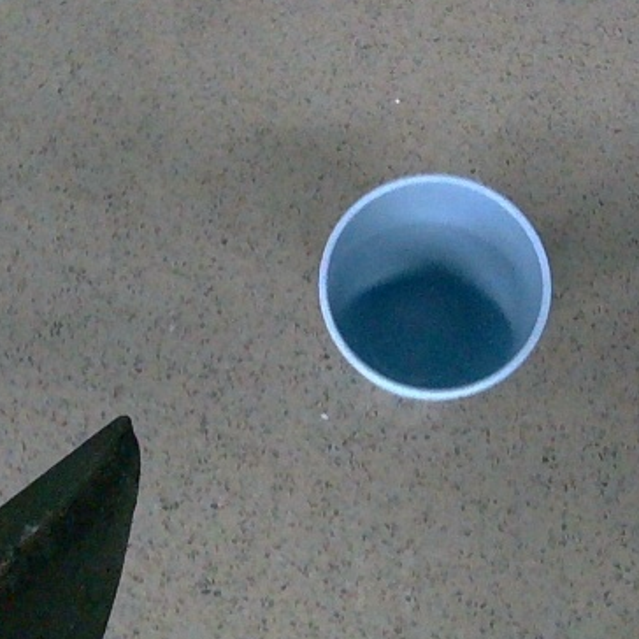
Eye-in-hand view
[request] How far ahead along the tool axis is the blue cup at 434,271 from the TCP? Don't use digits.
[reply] Twenty-one centimetres
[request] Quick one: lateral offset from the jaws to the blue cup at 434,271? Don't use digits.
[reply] Three centimetres right
